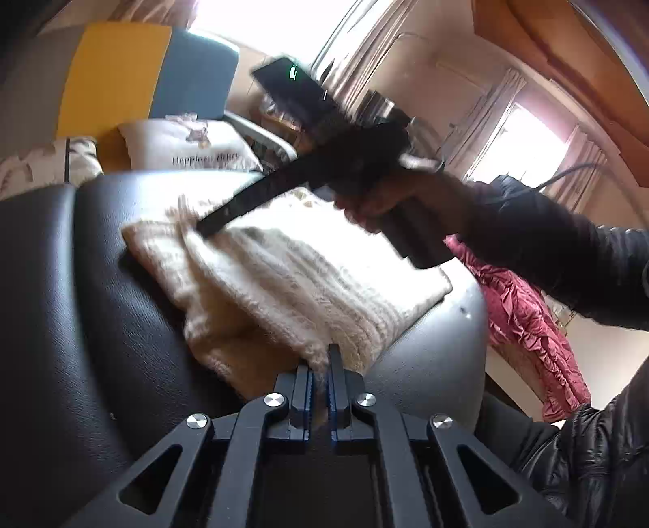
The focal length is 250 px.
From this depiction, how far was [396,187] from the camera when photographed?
0.506 feet

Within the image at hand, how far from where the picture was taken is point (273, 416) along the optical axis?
0.247 ft

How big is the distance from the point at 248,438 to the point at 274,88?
18.2 cm

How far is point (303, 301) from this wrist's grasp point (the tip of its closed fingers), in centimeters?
5.1

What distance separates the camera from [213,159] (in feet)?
2.419

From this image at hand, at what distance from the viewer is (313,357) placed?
4.94 inches

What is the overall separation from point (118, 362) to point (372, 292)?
22.5 cm

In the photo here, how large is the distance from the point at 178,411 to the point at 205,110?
3.693 feet

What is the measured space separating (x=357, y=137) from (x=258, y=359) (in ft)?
0.486

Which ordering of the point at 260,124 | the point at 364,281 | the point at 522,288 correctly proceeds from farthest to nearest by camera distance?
the point at 260,124 → the point at 522,288 → the point at 364,281

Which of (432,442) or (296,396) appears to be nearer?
(432,442)

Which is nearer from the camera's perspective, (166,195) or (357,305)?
(357,305)

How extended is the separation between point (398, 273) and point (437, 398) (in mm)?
167

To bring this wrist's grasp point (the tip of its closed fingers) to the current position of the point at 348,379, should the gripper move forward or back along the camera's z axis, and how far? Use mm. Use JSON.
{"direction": "back", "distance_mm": 32}

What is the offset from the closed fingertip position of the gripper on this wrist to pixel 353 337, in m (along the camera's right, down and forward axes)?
(0.026, 0.006, 0.052)

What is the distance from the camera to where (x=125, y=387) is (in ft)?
0.359

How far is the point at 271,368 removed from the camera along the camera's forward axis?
0.473 ft

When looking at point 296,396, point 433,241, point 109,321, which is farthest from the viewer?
point 433,241

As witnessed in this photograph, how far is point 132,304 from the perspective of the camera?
0.489 feet

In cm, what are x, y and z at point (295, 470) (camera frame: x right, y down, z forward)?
(-1.5, 11.8, 12.4)

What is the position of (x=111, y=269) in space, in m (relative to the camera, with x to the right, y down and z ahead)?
(-0.178, -0.012, 0.158)

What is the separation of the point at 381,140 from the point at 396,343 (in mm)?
213

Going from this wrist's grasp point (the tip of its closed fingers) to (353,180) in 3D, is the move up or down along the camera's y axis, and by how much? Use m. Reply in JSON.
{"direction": "up", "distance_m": 0.103}

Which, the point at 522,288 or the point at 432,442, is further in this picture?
the point at 522,288

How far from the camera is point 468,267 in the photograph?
1.020 metres

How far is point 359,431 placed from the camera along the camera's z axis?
7.1 centimetres

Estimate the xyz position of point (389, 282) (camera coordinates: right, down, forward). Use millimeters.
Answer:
(83, 0, 287)
